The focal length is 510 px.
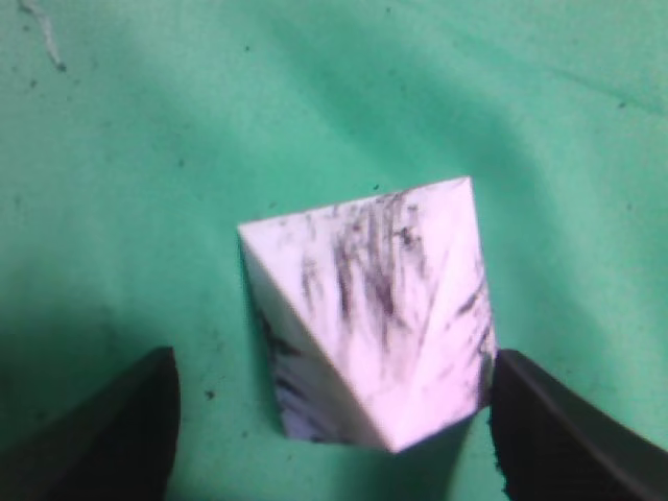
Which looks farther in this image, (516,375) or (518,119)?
(518,119)

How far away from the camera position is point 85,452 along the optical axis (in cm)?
7.4

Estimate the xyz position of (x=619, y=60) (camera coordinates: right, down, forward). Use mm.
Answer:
(68, -41, 125)

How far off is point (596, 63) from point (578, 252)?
0.047 m

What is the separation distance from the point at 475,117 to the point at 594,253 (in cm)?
4.7

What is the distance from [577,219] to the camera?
133mm

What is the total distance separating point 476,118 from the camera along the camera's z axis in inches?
5.06

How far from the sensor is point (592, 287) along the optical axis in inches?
5.31

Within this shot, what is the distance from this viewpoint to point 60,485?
67 mm

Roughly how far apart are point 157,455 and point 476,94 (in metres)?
0.108

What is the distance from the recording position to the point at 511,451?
103 millimetres

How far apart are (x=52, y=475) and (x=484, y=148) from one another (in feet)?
0.363

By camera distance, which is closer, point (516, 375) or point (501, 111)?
point (516, 375)

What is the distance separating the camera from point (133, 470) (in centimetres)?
9.1

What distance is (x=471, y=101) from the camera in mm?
128

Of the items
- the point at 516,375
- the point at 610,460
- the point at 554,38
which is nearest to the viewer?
the point at 610,460

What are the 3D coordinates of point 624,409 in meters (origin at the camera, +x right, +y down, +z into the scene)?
(0.077, 0.048, 0.138)
